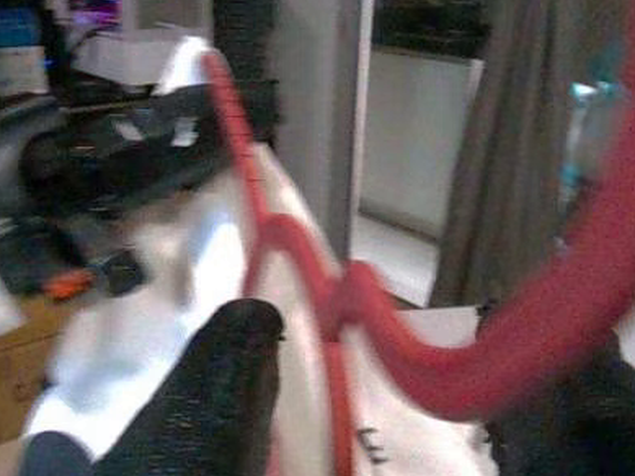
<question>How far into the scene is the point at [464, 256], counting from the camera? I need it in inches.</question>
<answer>51.2 inches.</answer>
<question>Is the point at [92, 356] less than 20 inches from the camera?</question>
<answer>Yes.</answer>
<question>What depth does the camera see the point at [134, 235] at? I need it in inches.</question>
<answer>8.7 inches.</answer>
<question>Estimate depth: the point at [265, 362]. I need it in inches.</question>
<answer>3.2 inches.</answer>
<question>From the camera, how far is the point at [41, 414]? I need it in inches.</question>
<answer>8.5 inches.</answer>
